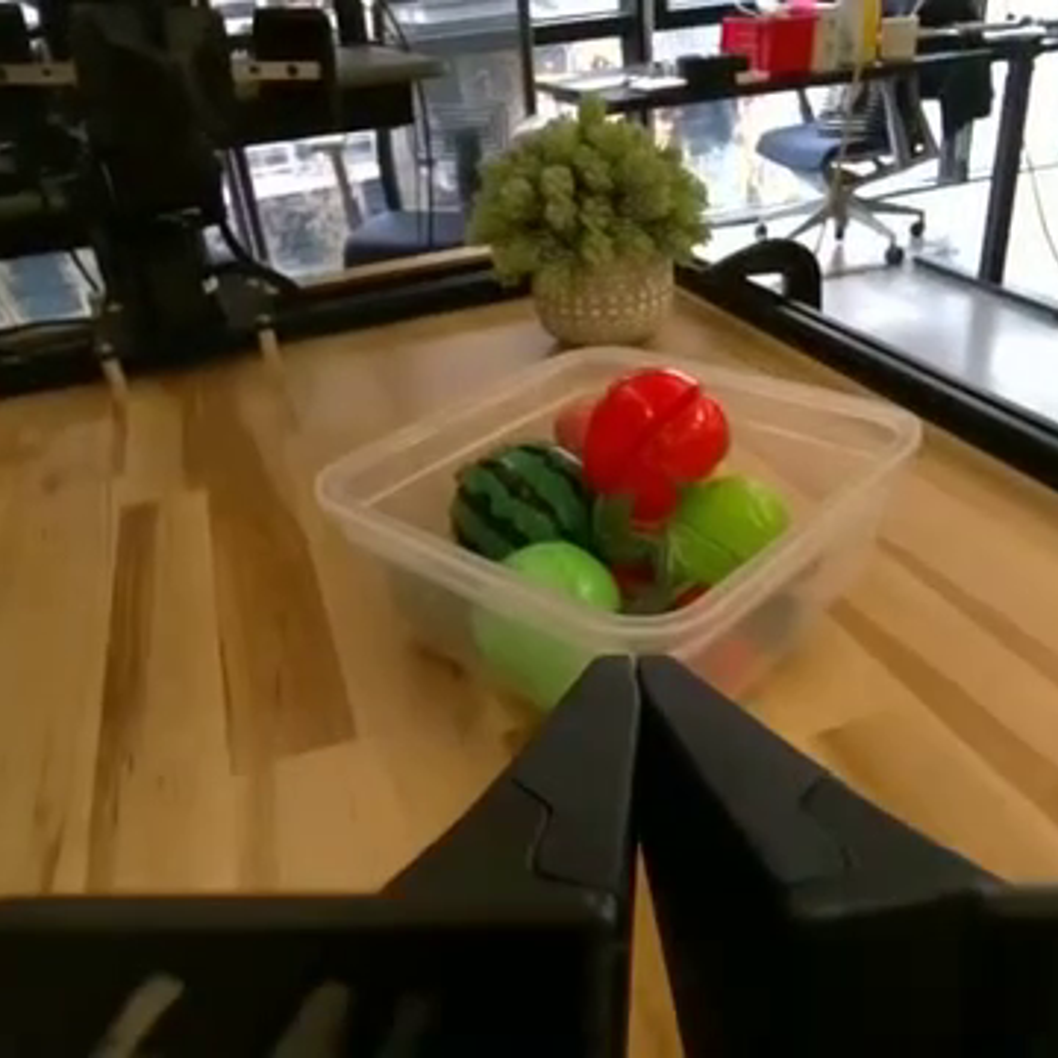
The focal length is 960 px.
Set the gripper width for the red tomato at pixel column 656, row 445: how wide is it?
5.1 centimeters, roughly.
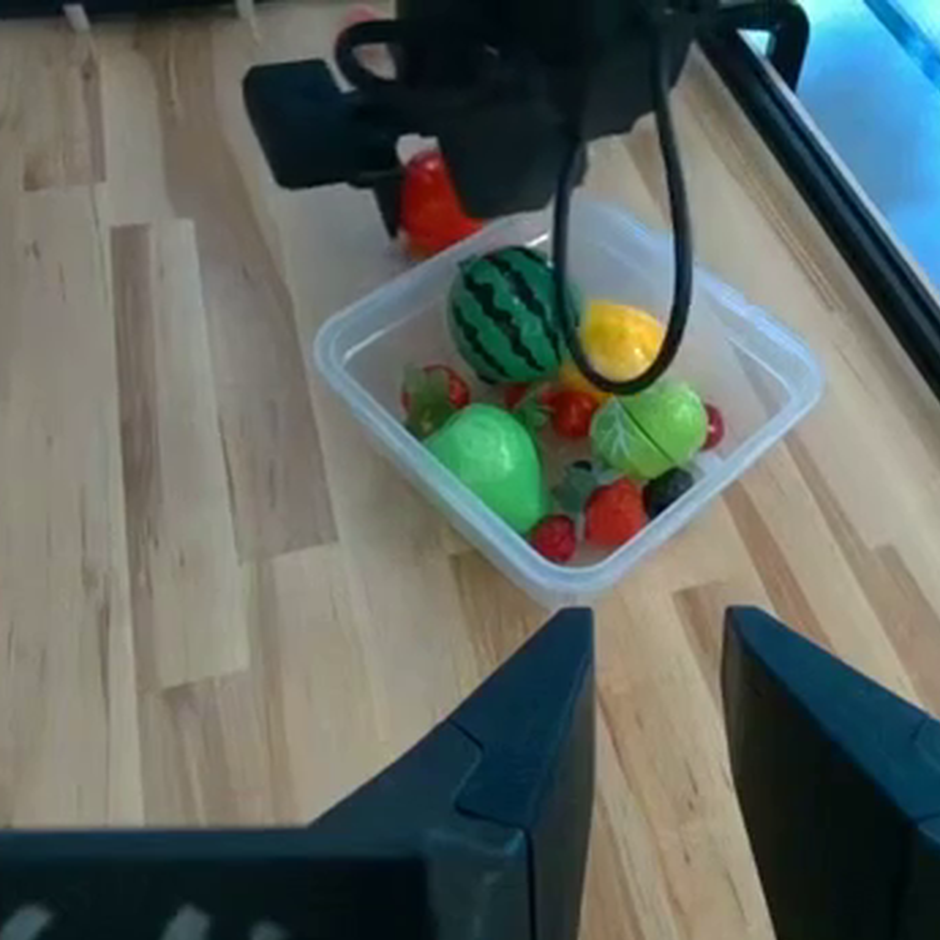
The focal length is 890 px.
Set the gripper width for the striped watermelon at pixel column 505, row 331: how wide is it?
4.9 centimeters, roughly.
